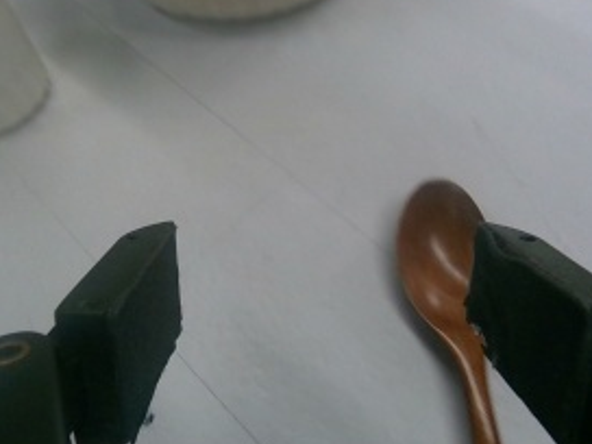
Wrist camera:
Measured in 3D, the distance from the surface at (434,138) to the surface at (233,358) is 5.6 inches.
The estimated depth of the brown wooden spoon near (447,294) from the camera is 7.6 inches.
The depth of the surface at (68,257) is 8.2 inches.
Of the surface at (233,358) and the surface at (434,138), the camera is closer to the surface at (233,358).
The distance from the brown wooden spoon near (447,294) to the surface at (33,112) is 8.8 inches.
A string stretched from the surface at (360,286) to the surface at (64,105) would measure 7.1 inches.
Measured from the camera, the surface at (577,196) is 8.8 inches away.
